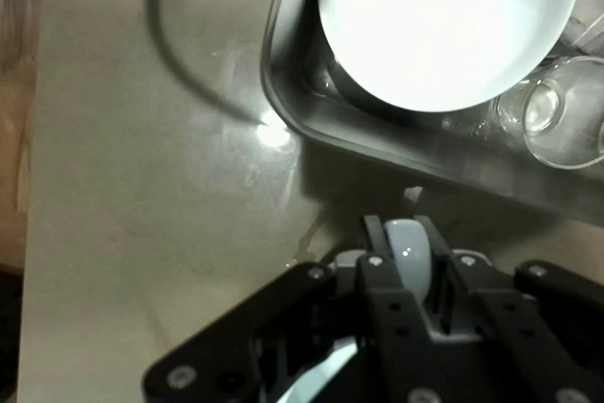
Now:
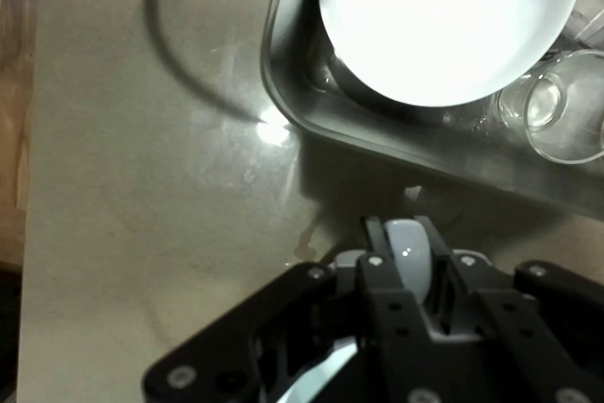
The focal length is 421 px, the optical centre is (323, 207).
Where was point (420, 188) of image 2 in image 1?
[421, 189]
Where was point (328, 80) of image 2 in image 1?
[328, 85]
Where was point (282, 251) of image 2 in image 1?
[281, 255]
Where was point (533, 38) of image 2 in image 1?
[531, 44]
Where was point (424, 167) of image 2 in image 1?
[422, 173]
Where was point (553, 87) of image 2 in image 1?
[552, 92]
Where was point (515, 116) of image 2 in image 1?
[514, 121]
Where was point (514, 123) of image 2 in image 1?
[513, 128]
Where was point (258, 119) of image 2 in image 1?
[260, 122]
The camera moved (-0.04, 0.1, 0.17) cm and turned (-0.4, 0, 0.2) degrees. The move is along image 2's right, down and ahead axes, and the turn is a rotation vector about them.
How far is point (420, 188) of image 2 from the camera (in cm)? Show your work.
In image 1: (421, 189)
Lens distortion: small
Corrected for the turn = (421, 189) rotated by (0.4, 0, -0.2) degrees = (421, 186)
Parallax in y = 186 - 188 = -2 px, too small to triangulate
Estimated depth ≈ 20.0 cm
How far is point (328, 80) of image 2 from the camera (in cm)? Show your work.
In image 1: (328, 85)
Lens distortion: small
Corrected for the turn = (328, 85) rotated by (0.4, 0, -0.2) degrees = (328, 82)
Parallax in y = 82 - 80 = 2 px, too small to triangulate
Estimated depth ≈ 33.7 cm
